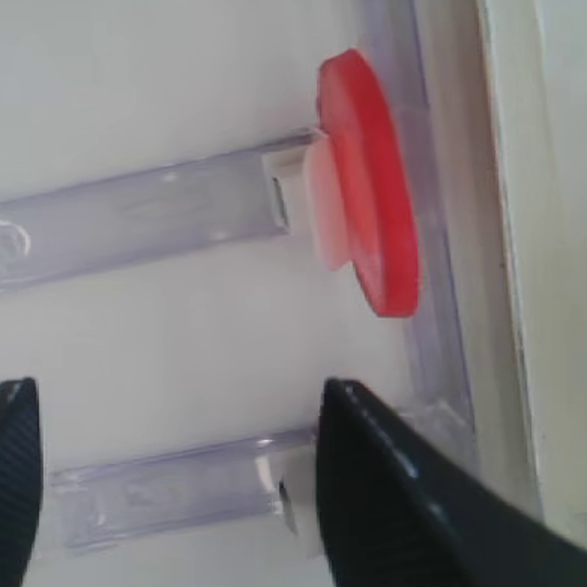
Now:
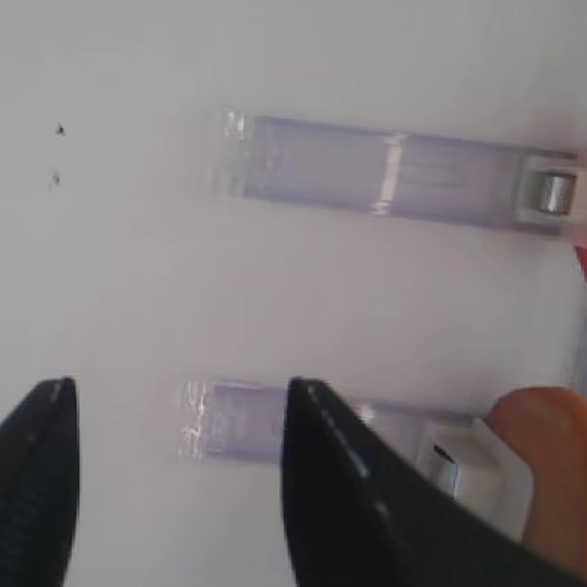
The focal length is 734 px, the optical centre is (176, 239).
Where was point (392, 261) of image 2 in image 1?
[173, 303]
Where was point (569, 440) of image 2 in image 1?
hidden
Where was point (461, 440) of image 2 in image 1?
[302, 462]
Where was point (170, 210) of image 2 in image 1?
out of view
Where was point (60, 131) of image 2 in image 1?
out of view
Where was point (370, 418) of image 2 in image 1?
[213, 460]
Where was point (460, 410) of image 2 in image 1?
[301, 423]
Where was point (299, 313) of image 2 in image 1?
[101, 383]
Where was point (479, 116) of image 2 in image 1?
[200, 129]
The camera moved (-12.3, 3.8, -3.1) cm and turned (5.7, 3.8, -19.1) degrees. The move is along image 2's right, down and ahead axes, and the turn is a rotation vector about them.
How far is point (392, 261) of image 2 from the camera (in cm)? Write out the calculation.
Match in image 1: (173, 303)
Lens distortion: small
Corrected for the turn = (173, 303) rotated by (-5.7, -3.8, 19.1) degrees = (91, 364)
Parallax in x = 91 - 392 = -301 px
Pixels from centre = 91 - 176 = -85 px
Depth = (focal length · move right - pixels from centre · move ahead) / parallax = (734 · (-12.3) - (-85) · (-3.1)) / (-301) = (-9028.2 - 263.5) / (-301) = -9291.7 / (-301) = 30.9 cm
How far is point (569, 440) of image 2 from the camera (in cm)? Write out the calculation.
Match in image 1: hidden, so can't triangulate
Depth by eye ≈ 24.5 cm
